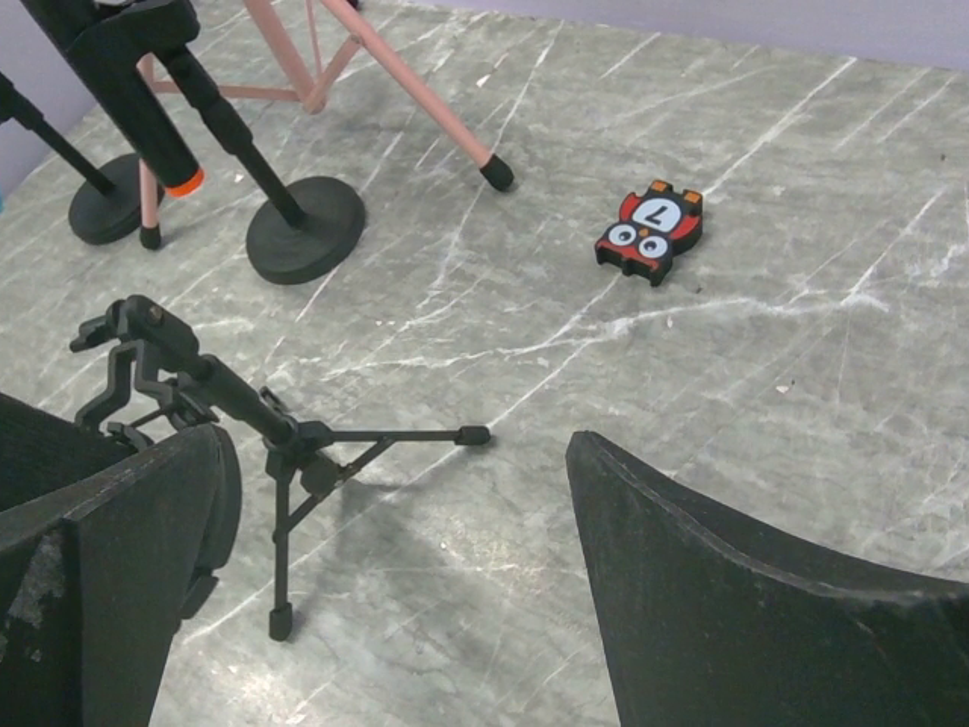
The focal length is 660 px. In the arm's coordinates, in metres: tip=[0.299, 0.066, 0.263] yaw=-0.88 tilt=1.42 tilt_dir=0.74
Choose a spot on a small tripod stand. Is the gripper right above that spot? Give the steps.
Small tripod stand: at (158, 347)
Going straight down, the gripper lands at: (560, 627)
Gap right in the image ≈ -0.123 m
Gap up in the image ≈ 0.081 m
Image right, in the arm's axes = (cos(yaw), sin(yaw)) = (cos(-0.88), sin(-0.88)) = (0.637, -0.771)
Image up, in the arm's axes = (-sin(yaw), cos(yaw)) = (0.771, 0.637)
Move = gap right * image right + gap up * image up = -0.123 * (0.637, -0.771) + 0.081 * (0.771, 0.637) = (-0.016, 0.146) m
Target = tip + move = (0.299, 0.066) + (-0.016, 0.146) = (0.283, 0.212) m
Distance to move = sqrt((-0.016)^2 + 0.146^2) = 0.147 m
Lined up (within 0.02 m)? 0.147 >= 0.02, so no
